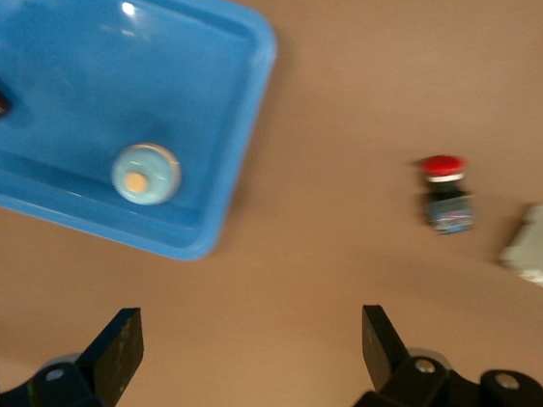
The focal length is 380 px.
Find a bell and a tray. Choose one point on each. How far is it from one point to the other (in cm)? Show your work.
Bell: at (146, 175), depth ~ 36.4 cm
Tray: at (72, 60), depth ~ 37.7 cm
Offset across the image ~ 14.2 cm
Depth offset = 37.7 - 36.4 = 1.3 cm
Total distance = sqrt(offset across the image**2 + depth offset**2) = sqrt(14.2**2 + 1.3**2) = 14.3 cm
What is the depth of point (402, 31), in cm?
36.9
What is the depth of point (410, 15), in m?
0.37
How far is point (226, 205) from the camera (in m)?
0.39
